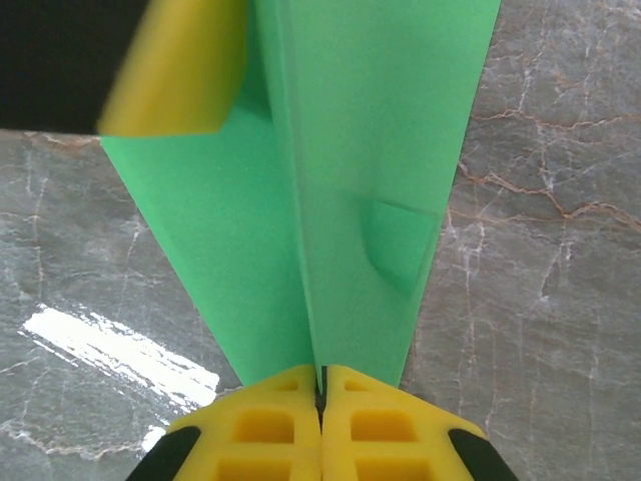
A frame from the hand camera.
camera range to the paper at x=352, y=180: 10.5 cm
camera range to the point at x=33, y=208: 10.5 cm
camera range to the point at x=357, y=102: 10.5 cm
camera range to the point at x=488, y=398: 10.4 cm
